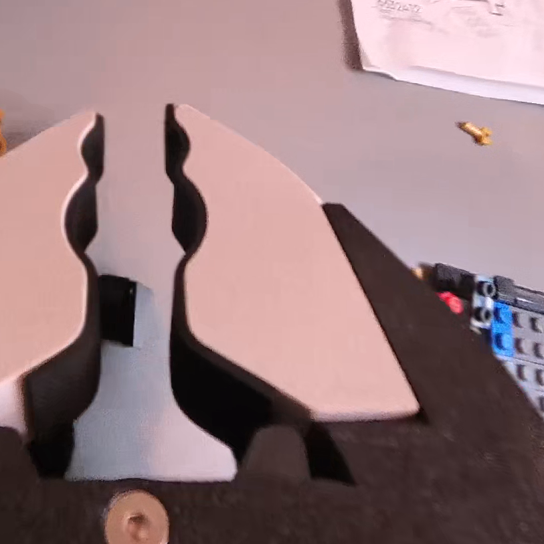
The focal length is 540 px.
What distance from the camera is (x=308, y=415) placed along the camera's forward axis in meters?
0.07

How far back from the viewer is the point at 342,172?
0.687 ft

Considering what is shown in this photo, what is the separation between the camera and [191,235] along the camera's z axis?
10.0 centimetres

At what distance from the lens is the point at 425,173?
23.3cm

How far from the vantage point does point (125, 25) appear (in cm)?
16.6
